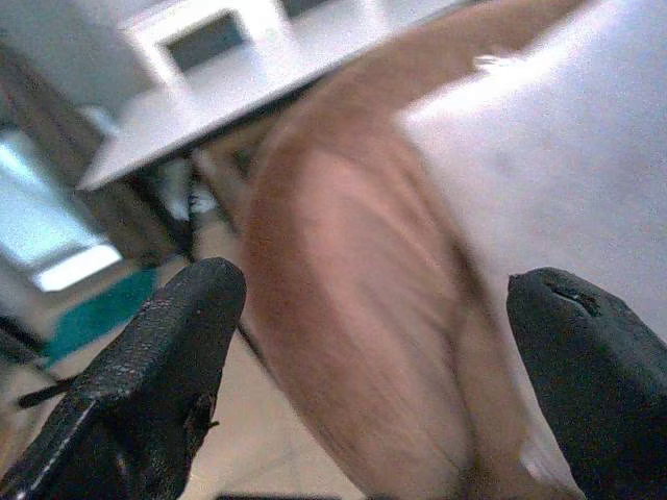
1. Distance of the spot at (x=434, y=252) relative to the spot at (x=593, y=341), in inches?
~21.9 in
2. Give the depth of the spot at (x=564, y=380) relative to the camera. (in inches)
The depth is 3.1 in.
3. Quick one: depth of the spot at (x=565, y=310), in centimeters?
Estimated at 8.0 cm.
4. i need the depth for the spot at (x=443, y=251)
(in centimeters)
Around 62.8 cm.
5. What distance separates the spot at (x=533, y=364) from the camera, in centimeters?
I'd say 9.3 cm.
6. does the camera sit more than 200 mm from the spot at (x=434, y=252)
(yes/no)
yes
